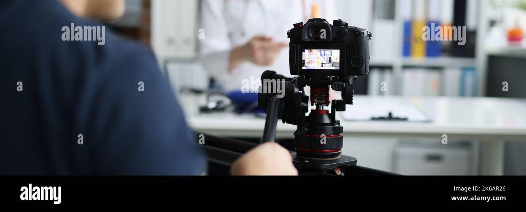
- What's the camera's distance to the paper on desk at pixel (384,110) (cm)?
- 243.8cm
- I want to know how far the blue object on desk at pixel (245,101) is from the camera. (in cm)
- 242.1cm
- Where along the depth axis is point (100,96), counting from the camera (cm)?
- 118.0cm
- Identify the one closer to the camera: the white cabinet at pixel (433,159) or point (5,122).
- Point (5,122)
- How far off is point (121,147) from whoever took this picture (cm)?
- 118.7cm
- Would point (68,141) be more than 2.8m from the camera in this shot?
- Nope
